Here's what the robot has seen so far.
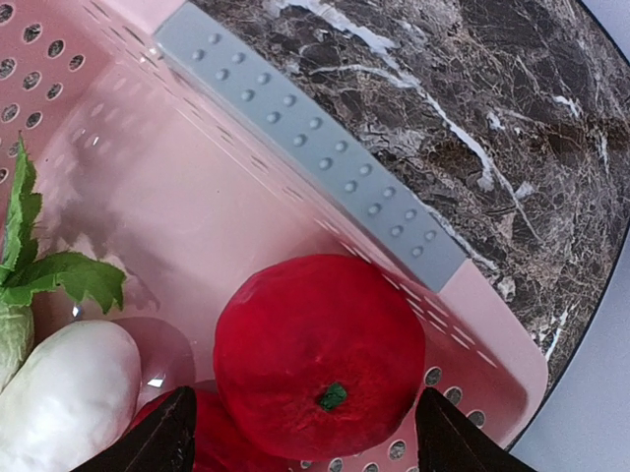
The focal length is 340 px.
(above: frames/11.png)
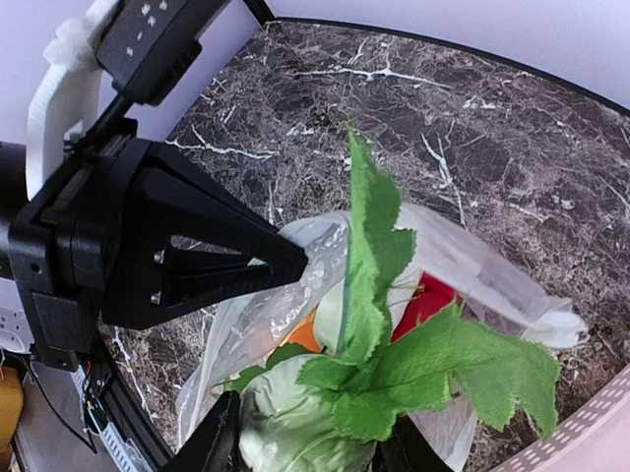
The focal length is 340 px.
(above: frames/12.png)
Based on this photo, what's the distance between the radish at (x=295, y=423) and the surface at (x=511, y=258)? approx. 309 mm
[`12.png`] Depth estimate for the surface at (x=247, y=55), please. approx. 610 mm
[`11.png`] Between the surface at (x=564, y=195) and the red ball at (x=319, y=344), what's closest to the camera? the red ball at (x=319, y=344)
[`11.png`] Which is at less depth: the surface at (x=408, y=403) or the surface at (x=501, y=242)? the surface at (x=408, y=403)
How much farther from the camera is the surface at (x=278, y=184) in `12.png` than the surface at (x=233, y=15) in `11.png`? 325 mm
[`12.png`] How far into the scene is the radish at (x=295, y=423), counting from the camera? approx. 72 mm
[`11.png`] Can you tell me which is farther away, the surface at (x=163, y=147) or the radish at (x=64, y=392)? the surface at (x=163, y=147)
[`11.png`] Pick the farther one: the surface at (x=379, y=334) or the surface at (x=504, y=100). the surface at (x=504, y=100)
